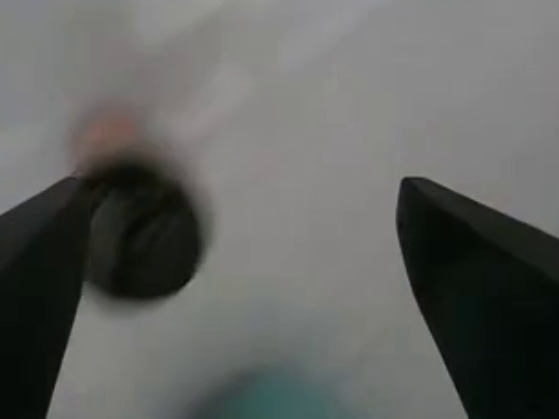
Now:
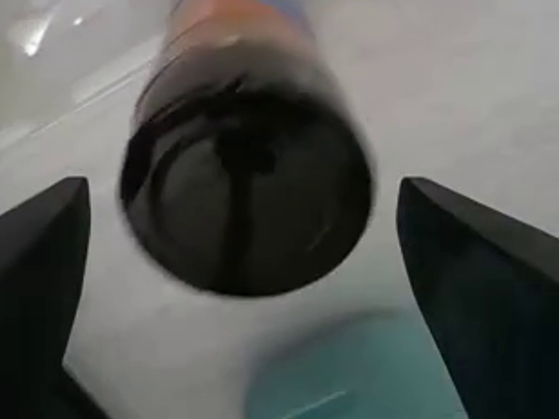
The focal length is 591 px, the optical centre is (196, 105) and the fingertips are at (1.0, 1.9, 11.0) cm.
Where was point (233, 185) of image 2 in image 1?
[124, 234]
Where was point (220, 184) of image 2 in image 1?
[115, 231]
